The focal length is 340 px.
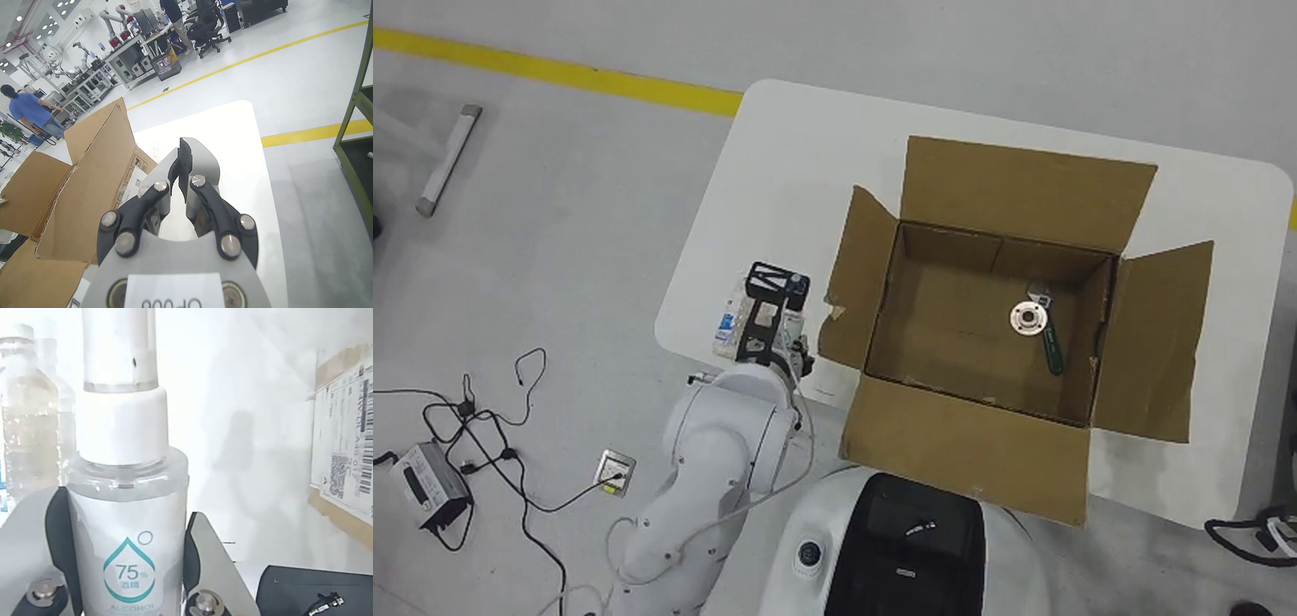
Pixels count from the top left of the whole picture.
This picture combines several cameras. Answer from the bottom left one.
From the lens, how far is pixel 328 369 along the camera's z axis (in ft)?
0.923

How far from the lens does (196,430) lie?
1.042ft

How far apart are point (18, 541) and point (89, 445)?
0.121 ft

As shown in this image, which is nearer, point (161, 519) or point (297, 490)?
point (161, 519)

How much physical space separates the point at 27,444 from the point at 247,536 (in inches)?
8.54

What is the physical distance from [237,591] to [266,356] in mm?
248

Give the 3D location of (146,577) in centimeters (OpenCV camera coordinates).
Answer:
(-1.3, 3.7, 10.7)

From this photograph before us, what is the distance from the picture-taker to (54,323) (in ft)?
1.049

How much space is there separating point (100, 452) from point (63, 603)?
0.144 feet

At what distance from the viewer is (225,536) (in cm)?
32.4

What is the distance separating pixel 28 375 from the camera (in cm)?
28.9

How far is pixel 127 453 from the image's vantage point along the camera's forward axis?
3.89 inches

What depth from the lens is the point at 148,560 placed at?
0.106 meters

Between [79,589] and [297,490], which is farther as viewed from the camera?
[297,490]

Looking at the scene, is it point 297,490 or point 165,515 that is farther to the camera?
point 297,490

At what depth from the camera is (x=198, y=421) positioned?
0.317m

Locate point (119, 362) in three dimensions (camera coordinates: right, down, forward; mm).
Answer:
(-18, -26, 94)

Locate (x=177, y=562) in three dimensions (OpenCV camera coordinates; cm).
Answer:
(-0.3, 3.5, 11.6)

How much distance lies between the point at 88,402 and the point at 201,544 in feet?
0.191

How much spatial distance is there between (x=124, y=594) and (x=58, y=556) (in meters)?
0.025

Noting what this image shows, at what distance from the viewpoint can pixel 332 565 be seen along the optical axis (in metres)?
0.319
